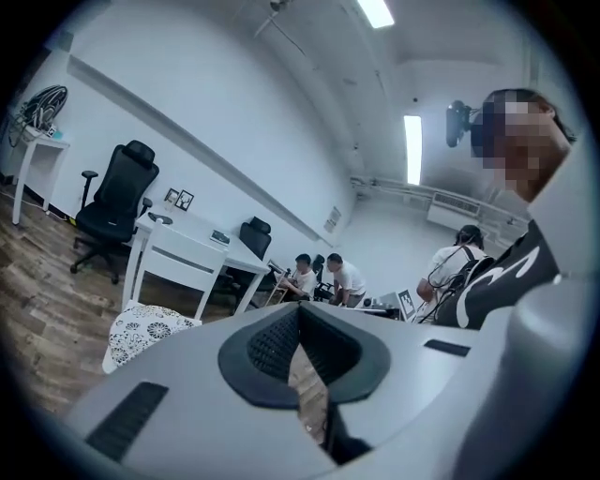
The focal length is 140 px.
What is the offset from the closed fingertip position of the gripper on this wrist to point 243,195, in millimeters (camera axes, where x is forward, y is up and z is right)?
(1671, 628, -758)

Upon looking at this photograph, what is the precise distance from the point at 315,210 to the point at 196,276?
2396 mm

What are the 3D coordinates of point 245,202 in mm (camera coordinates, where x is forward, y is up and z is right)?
(1831, 483, -738)

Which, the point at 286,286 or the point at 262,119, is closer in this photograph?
the point at 262,119

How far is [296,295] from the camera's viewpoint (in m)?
2.111

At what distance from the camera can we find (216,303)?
1.415 m

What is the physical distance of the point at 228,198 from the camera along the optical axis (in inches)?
65.40

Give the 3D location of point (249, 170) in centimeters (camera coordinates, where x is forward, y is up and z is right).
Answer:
(166.8, 88.1, -63.7)

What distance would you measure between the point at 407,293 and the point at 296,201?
2249 millimetres

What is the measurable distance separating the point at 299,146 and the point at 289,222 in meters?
1.274

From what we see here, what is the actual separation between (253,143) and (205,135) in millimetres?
595

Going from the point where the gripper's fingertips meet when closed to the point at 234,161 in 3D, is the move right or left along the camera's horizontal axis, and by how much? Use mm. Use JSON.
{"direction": "left", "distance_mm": 789}

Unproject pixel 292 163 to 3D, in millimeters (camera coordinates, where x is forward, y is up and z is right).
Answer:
(2053, 1167, -98)

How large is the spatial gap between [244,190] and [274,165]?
0.562 meters

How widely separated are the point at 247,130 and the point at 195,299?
80.81 inches

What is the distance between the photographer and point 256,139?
1.569 metres

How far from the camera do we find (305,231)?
107.46 inches

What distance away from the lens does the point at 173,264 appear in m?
0.509

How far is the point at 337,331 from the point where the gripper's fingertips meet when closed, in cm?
4.3

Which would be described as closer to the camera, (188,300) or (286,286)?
(188,300)

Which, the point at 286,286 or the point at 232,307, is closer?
the point at 232,307

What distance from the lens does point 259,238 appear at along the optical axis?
200.9 cm

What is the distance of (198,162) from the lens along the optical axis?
50.69 inches

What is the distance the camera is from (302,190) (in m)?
2.352

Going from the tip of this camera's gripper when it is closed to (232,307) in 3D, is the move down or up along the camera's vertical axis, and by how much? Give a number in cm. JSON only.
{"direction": "down", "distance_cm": 79.3}
